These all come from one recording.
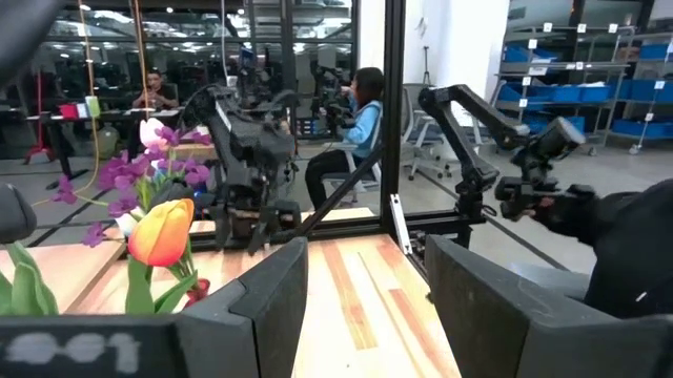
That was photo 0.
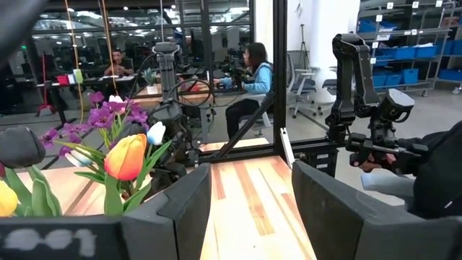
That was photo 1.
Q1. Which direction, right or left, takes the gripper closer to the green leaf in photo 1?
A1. left

